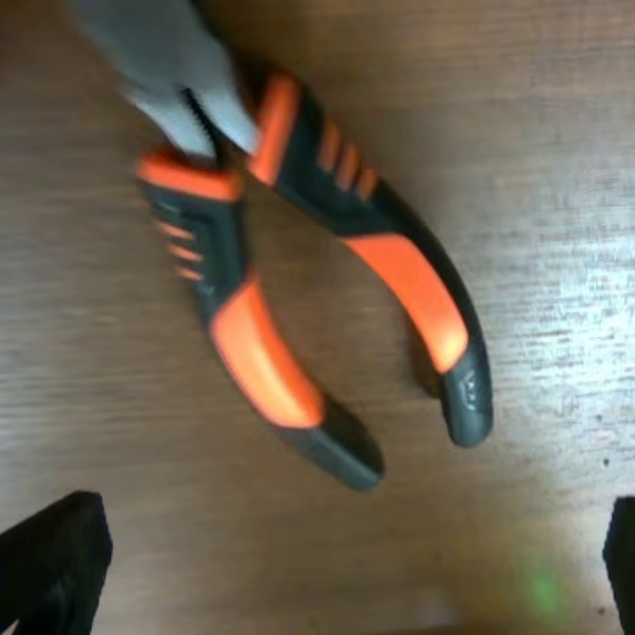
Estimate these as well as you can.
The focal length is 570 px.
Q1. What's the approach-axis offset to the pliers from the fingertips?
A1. About 3.4 cm along the axis.

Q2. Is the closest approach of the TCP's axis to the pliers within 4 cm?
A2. No.

